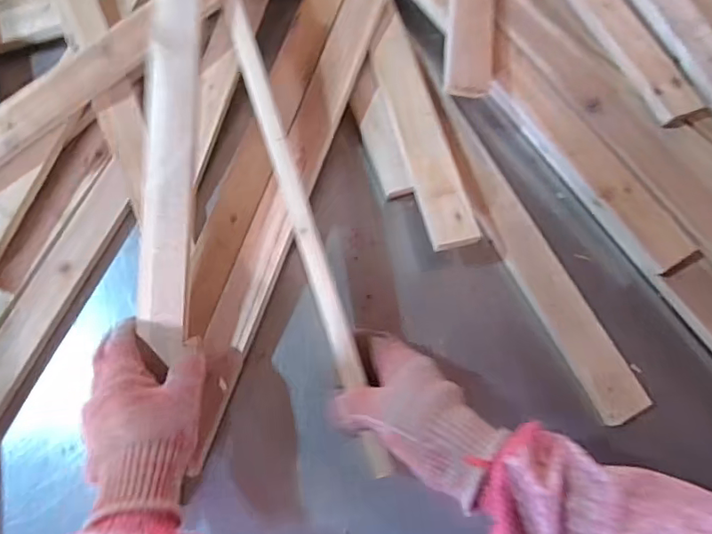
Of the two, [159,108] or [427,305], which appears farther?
[427,305]

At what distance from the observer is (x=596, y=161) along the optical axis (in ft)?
1.742

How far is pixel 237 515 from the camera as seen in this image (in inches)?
18.80

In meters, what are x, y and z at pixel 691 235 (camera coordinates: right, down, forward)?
(0.304, -0.032, 0.527)

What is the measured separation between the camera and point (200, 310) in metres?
0.480

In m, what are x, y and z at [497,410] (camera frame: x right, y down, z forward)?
(0.123, 0.126, 0.512)

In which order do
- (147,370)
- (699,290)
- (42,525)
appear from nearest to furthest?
(147,370) < (42,525) < (699,290)

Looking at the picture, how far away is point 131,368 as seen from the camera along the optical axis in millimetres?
406

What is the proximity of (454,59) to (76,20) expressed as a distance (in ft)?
1.200

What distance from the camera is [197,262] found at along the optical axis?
487 millimetres

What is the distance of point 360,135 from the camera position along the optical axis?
1.817 feet

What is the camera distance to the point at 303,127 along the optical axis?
51.9 centimetres

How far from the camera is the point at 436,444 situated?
1.285 feet

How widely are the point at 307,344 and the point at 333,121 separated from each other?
21.5cm

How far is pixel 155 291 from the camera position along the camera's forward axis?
0.431 meters

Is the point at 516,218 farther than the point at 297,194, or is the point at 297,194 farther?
the point at 516,218

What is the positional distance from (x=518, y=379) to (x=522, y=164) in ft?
0.734

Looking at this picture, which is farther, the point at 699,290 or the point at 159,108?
the point at 699,290

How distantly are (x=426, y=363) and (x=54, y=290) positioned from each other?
346mm

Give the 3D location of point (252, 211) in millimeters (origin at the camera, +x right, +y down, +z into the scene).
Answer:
(-99, -53, 502)

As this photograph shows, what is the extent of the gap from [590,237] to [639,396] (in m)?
0.152

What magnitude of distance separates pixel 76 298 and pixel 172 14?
0.276m

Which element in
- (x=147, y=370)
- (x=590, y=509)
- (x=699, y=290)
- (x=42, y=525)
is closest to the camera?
(x=590, y=509)
